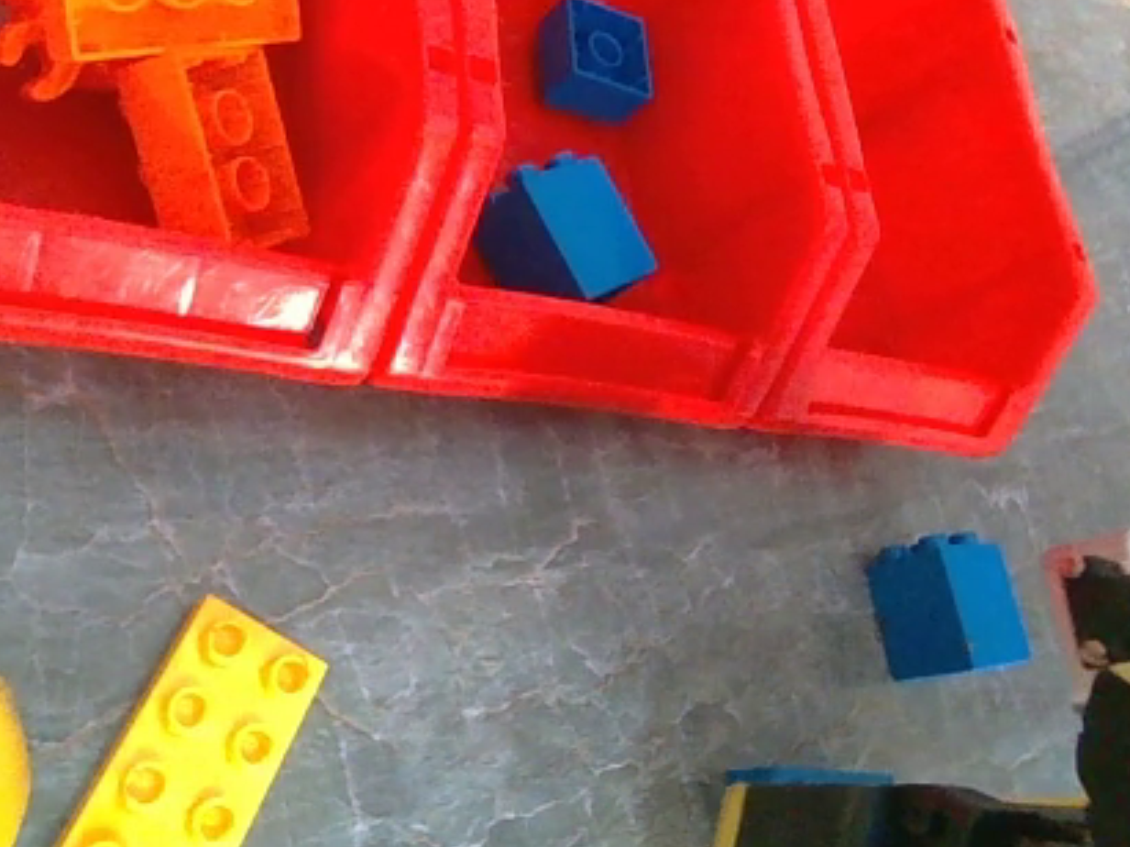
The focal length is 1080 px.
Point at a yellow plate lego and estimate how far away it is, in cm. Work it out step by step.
Pixel: (182, 774)
Opposite edges: (119, 741), (258, 814)
Apparent size = sqrt((258 - 119)^2 + (814 - 741)^2) = 157 px
True size: about 3.2 cm
Distance from the camera = focal length * true size / apparent size = 1080 * 3.2 / 157 = 22.0 cm
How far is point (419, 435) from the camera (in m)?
0.290
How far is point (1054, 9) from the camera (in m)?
0.626
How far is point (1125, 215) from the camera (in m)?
0.576
